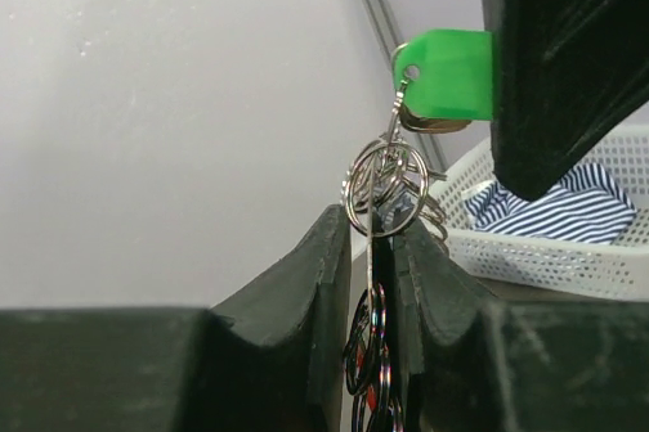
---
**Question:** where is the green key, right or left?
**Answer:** Right.

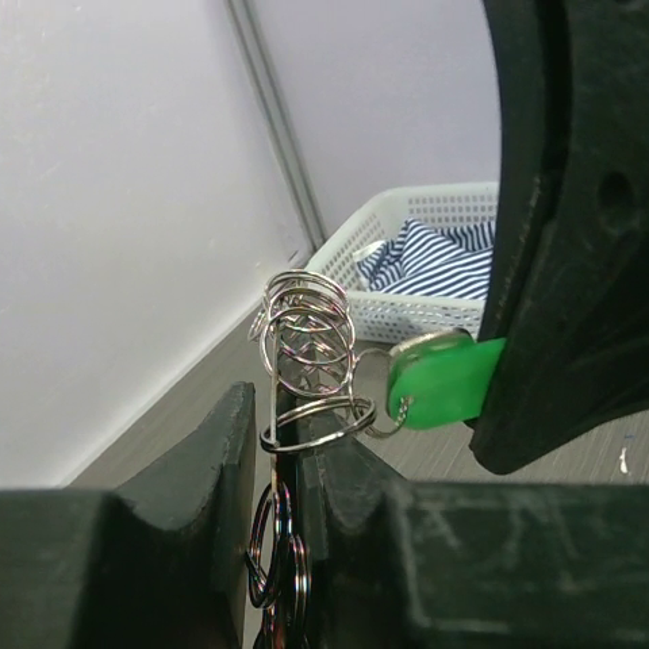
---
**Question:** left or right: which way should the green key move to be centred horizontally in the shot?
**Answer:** Left.

